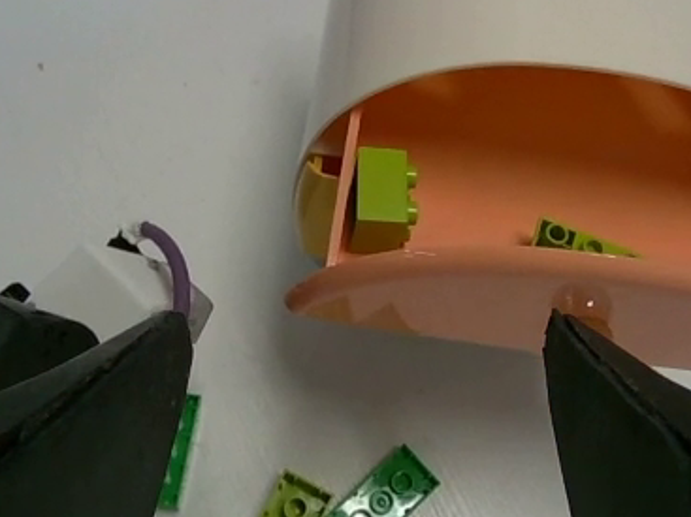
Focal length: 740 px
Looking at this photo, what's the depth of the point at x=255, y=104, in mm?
roughly 543 millimetres

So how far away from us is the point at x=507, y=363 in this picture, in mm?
roughly 474 millimetres

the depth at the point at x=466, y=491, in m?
roughly 0.44 metres

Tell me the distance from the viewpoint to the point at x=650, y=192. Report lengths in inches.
roughly 13 inches

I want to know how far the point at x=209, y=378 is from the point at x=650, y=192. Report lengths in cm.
roughly 28 centimetres

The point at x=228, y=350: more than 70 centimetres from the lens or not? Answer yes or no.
no

